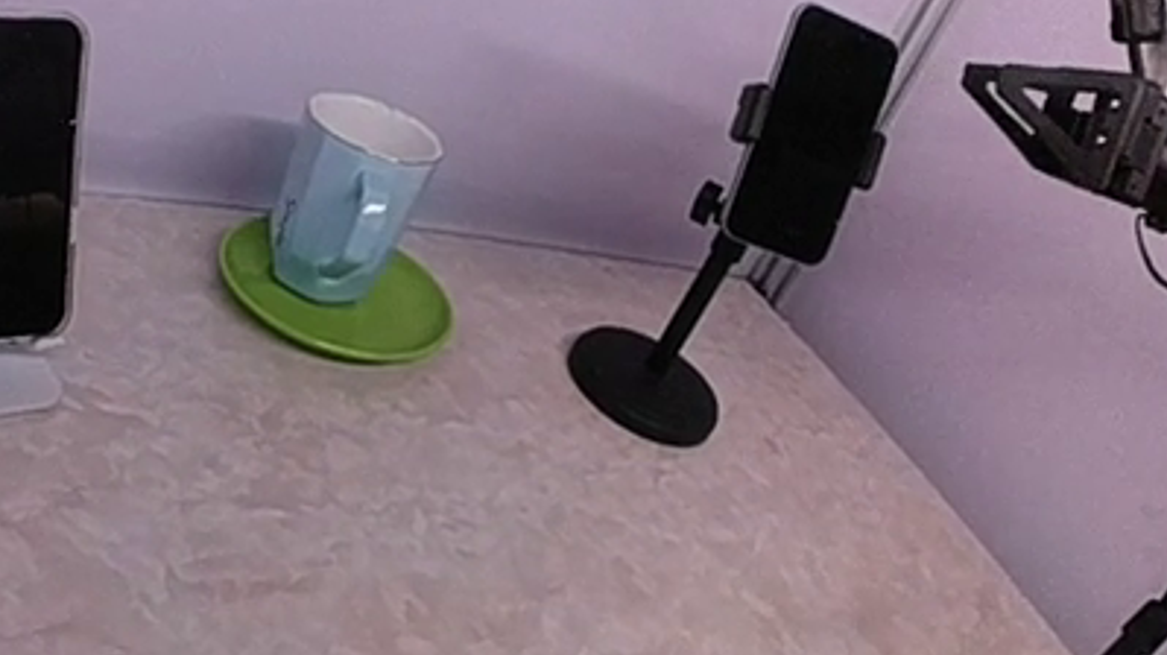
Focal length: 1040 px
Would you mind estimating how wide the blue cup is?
7.3 centimeters
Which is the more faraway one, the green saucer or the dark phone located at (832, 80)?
the green saucer
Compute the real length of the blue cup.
12.9 centimeters
